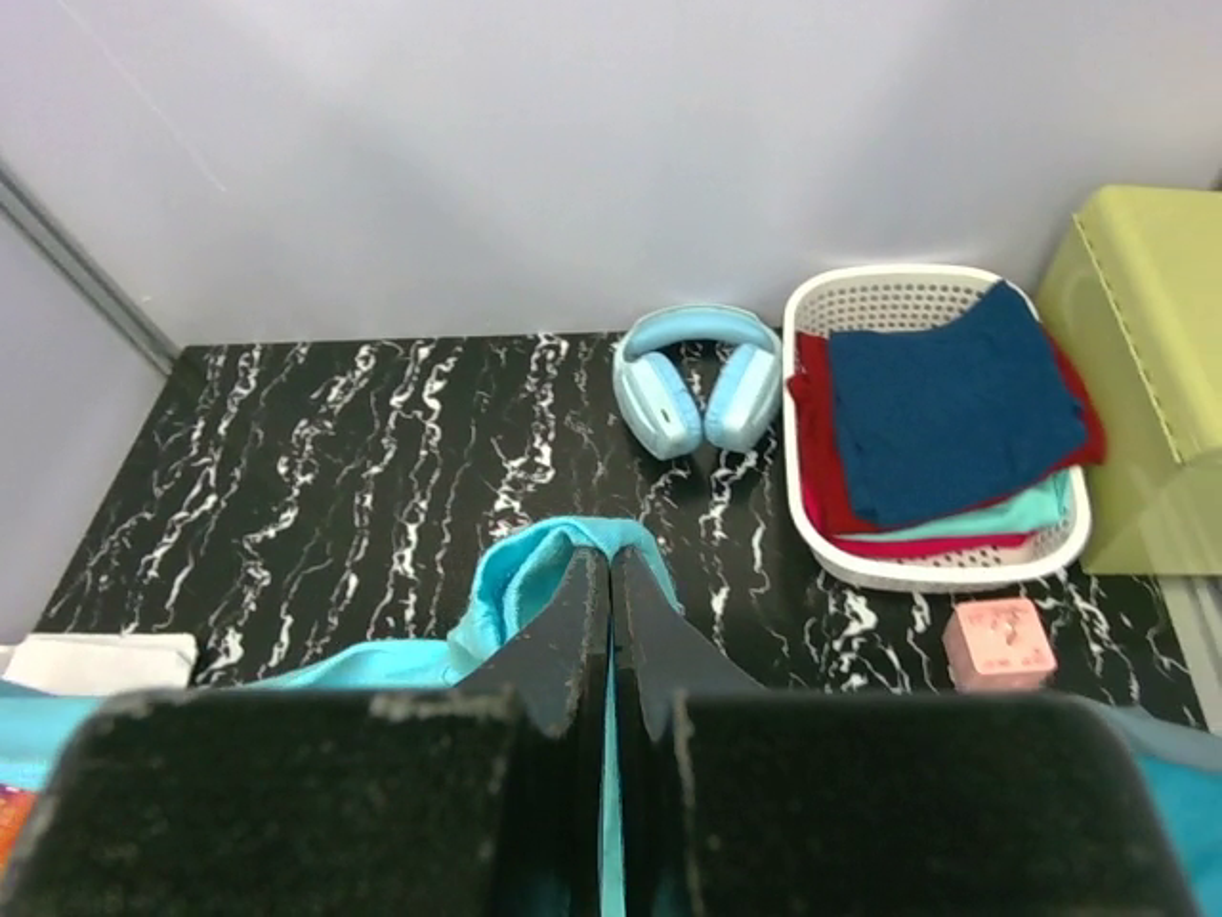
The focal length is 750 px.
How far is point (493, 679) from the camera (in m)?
0.083
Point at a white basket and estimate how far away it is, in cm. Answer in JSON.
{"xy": [884, 297], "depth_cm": 79.6}
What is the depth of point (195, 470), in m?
0.871
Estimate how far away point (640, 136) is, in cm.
68.1
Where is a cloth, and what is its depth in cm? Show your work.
Position in the image: (957, 411)
Edges: (836, 440), (1059, 373)
Size in the image = √((1059 - 836)² + (440 - 373)²) = 233 px
Actual size ≈ 19.5 cm
Distance = focal length × actual size / size in the image = 750 × 19.5 / 233 = 62.8 cm
